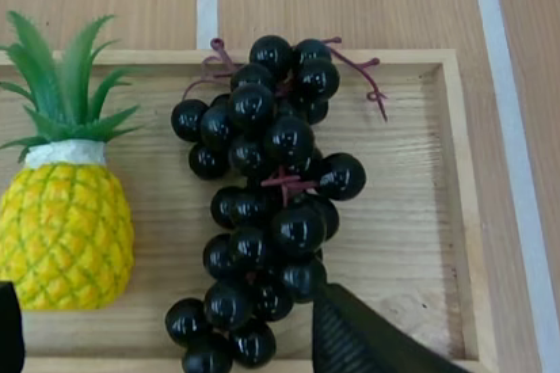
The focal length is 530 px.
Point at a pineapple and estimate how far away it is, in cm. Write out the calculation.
Position in the image: (64, 235)
Edges: (64, 54), (64, 308)
Span in pixels = 308 − 54 = 254 px
Real span ≈ 10.9 cm
Depth = focal length × real span / span in pixels = 530 × 10.9 / 254 = 22.7 cm
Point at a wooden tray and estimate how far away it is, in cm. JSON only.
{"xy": [404, 251], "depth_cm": 25.7}
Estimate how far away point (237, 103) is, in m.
0.219
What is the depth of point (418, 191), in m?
0.265
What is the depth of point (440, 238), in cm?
25.8
